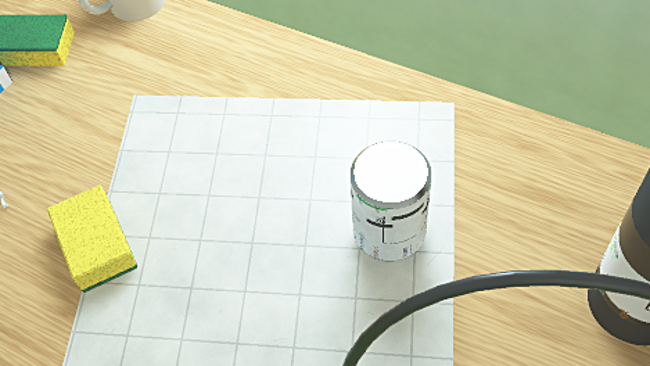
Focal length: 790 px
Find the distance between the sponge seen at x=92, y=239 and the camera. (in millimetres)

789

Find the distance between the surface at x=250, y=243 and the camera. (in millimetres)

816

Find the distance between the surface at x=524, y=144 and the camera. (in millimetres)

864

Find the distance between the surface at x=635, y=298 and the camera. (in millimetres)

676

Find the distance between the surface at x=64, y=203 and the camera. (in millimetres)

815

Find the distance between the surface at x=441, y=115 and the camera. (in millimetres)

890

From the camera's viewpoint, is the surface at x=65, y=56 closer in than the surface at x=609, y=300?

No

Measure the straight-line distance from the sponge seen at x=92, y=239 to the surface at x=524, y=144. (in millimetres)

467

